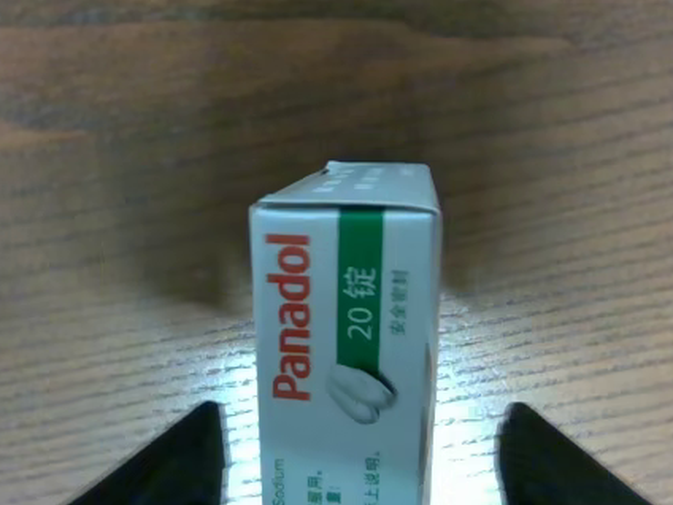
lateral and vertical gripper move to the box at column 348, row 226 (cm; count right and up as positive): [+0.0, +4.8]
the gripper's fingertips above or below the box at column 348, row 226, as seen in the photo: below
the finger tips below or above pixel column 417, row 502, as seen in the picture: above
